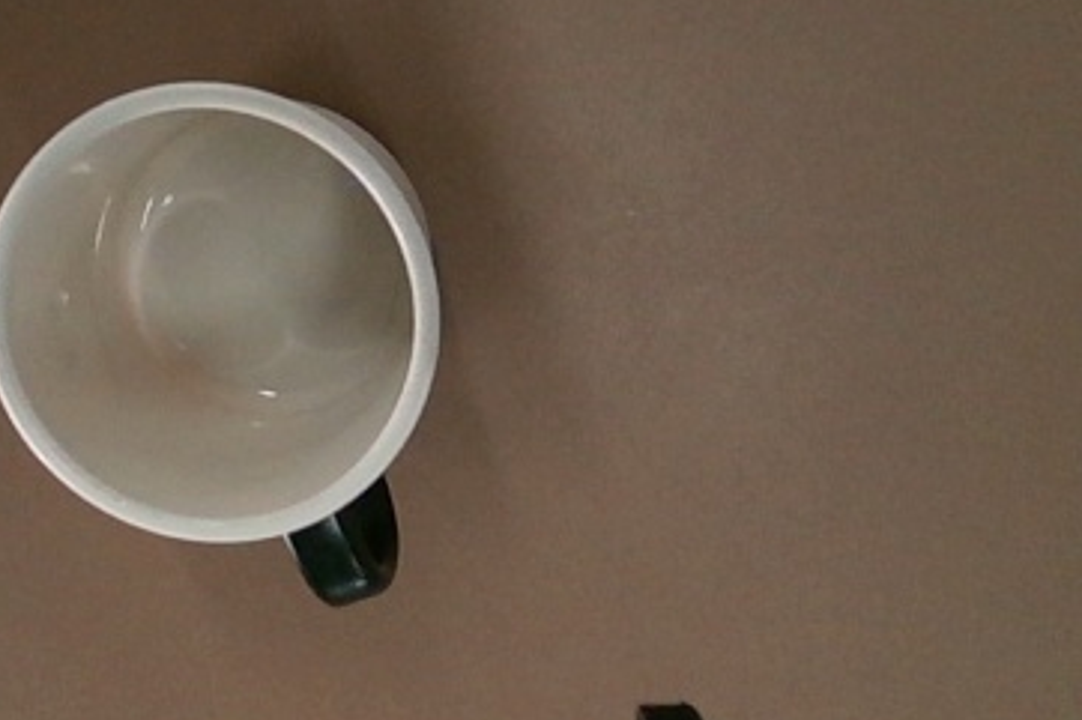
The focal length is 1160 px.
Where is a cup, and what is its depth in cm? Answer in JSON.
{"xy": [210, 297], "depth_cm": 32.0}
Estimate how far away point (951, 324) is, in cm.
30.5
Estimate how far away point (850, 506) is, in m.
0.315
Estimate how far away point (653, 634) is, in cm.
32.6
